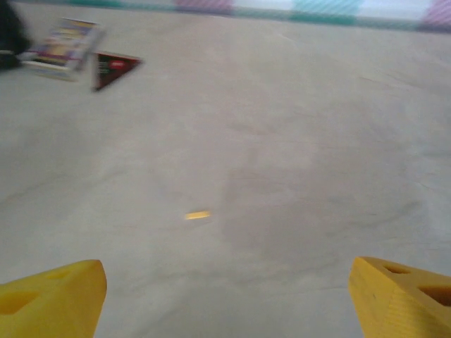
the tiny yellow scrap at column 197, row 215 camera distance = 25.3 cm
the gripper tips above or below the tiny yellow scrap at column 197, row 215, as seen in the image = Below
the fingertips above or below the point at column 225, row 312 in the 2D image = Above
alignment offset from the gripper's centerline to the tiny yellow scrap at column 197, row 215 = Left by 2.5 cm, down by 7.7 cm
